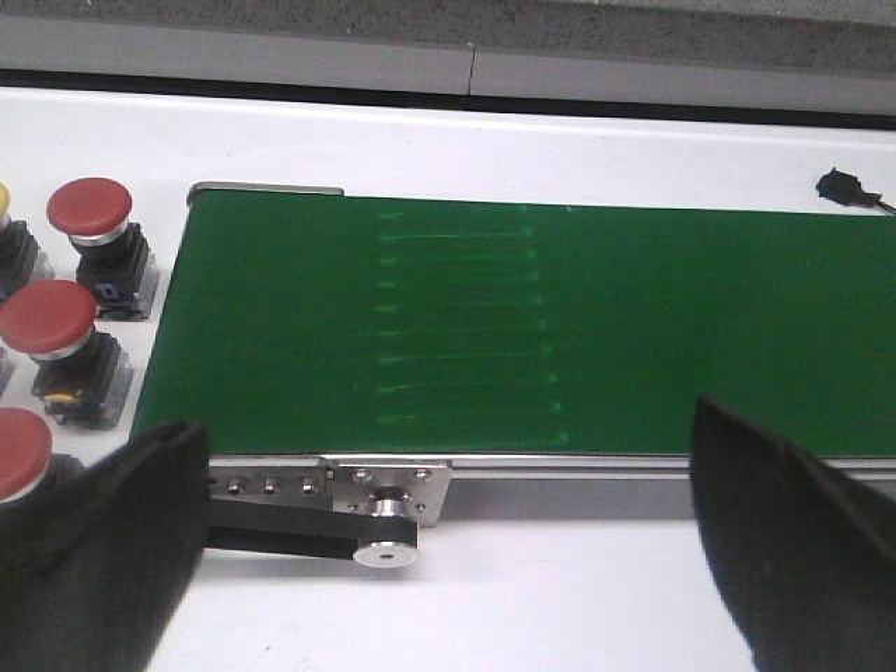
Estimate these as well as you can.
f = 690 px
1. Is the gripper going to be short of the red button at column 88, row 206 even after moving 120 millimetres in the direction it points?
Yes
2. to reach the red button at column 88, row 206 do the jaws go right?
No
